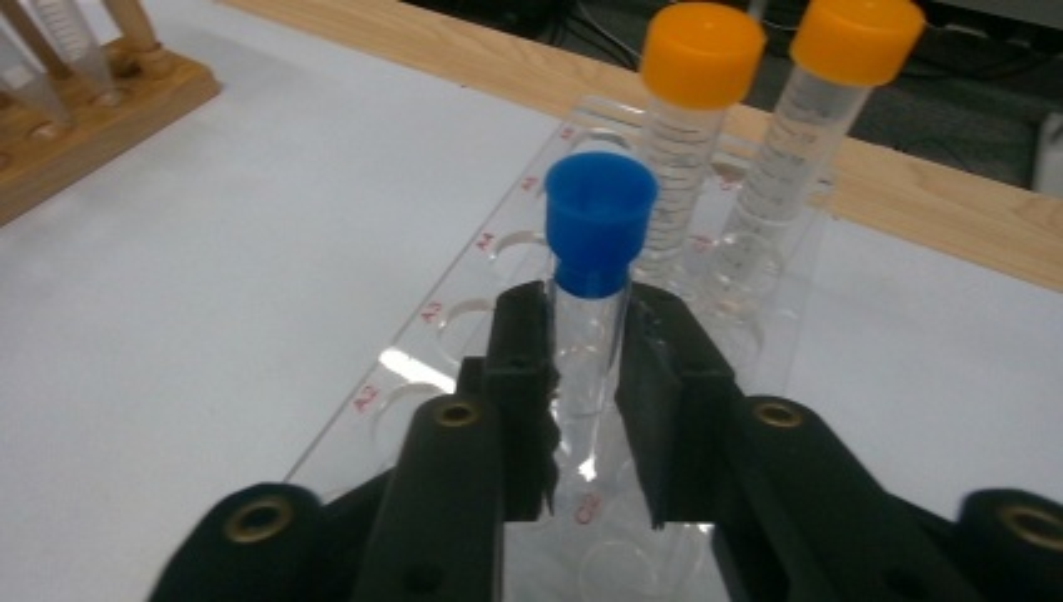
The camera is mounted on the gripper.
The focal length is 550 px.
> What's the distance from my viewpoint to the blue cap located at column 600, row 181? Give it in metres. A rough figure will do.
0.07 m.
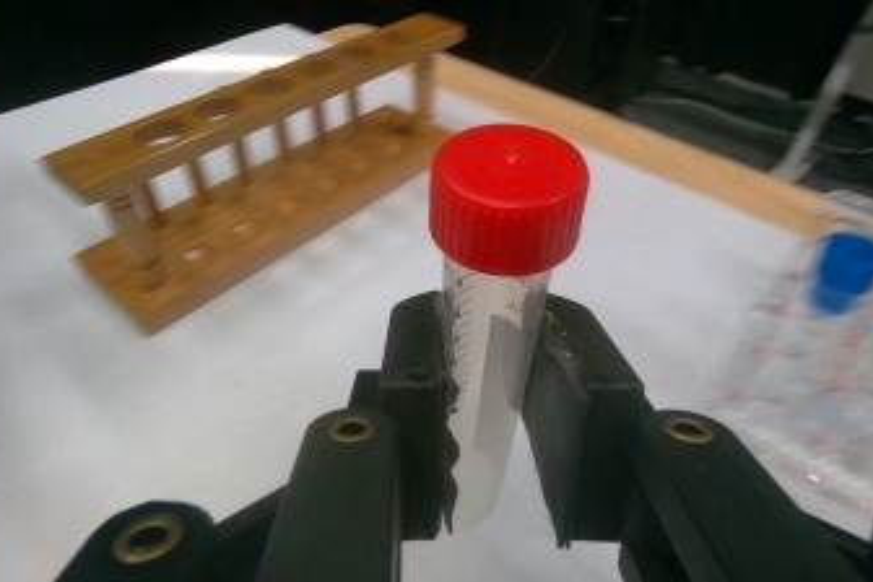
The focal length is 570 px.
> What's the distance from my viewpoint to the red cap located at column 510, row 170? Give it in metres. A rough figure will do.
0.06 m.
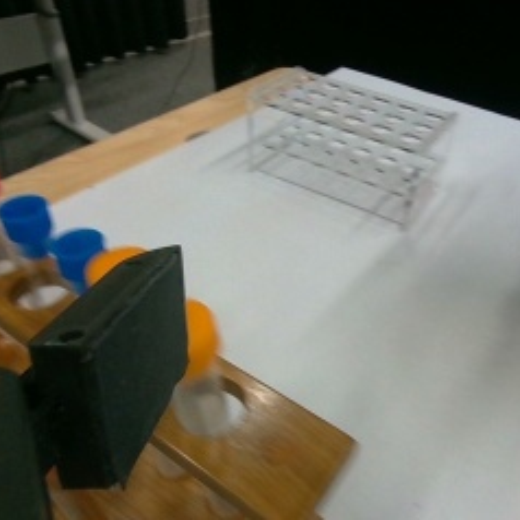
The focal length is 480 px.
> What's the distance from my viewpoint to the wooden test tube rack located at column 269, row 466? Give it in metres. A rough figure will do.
0.14 m.
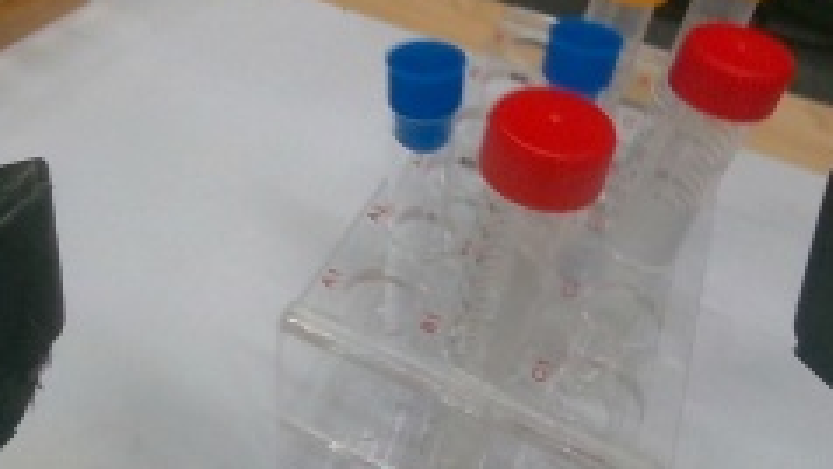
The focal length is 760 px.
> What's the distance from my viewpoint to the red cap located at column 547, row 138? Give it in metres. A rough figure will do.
0.12 m.
